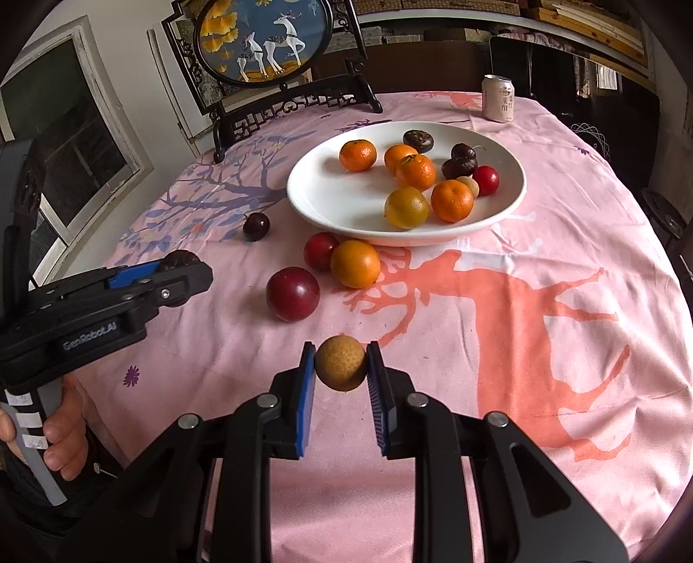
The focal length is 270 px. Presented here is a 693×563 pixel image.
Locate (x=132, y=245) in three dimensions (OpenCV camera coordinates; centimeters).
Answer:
(-39.0, -6.9, 37.7)

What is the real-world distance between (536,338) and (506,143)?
12.01 inches

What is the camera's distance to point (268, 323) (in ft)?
0.67

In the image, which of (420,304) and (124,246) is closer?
(420,304)

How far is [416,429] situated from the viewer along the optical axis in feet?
0.23

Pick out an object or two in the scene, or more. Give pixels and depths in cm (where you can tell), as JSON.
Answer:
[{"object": "dark carved stand", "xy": [264, 41]}, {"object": "drink can", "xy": [498, 98], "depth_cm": 33.4}, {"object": "white plate", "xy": [328, 203], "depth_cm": 27.5}, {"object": "small tan round fruit", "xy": [340, 363], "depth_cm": 10.6}]

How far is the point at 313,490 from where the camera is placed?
0.12 meters

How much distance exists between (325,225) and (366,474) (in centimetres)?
17.8

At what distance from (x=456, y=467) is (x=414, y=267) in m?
0.17

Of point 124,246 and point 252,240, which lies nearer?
point 252,240

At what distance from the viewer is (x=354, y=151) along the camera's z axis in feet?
0.93

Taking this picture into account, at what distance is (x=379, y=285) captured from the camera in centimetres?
20.5

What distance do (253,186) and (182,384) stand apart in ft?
0.96

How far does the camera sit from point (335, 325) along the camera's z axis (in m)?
0.19

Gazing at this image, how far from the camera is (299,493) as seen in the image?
0.385 feet

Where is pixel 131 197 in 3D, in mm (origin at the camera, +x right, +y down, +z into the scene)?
(-1038, -418, 950)

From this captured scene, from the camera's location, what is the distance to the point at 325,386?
0.535 ft

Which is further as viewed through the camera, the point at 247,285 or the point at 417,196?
the point at 247,285
